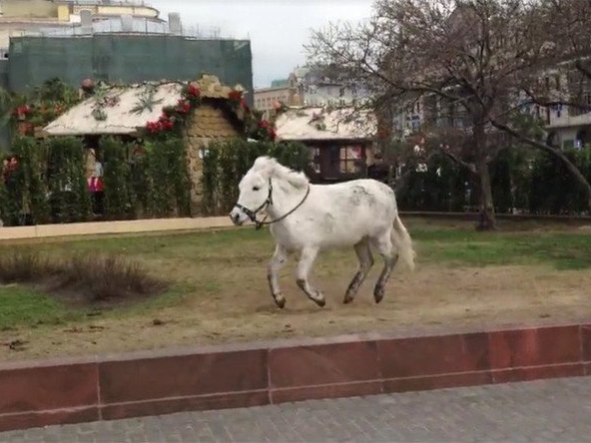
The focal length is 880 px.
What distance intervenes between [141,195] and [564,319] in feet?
55.1

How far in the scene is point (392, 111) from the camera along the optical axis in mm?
20555

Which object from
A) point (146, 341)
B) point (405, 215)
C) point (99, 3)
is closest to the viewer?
point (146, 341)

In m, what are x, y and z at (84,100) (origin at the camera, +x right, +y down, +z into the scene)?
(-7.09, -4.08, 29.79)

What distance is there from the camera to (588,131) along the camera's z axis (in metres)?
65.8

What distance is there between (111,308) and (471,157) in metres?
17.9

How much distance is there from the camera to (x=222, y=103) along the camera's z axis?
86.3 feet

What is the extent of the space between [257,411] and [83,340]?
7.81ft

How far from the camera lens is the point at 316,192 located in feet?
31.6

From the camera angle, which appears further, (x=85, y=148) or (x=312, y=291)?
(x=85, y=148)

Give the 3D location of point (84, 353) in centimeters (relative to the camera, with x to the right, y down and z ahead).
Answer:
(-184, 115, 772)

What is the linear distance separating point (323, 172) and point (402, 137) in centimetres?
894

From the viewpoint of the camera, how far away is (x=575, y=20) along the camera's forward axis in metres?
13.0

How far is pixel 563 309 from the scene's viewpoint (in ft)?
30.8

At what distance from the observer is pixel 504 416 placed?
6.34 meters

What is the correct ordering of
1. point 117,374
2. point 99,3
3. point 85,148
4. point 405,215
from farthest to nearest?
1. point 99,3
2. point 405,215
3. point 85,148
4. point 117,374

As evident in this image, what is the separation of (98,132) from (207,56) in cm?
2991

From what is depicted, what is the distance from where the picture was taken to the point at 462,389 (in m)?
7.17

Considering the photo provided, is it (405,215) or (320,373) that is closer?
(320,373)

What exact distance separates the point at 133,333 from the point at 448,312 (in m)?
3.33

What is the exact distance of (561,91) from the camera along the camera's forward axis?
1964 centimetres

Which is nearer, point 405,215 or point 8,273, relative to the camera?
point 8,273

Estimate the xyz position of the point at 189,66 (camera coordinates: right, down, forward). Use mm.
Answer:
(-6714, -9814, 55813)
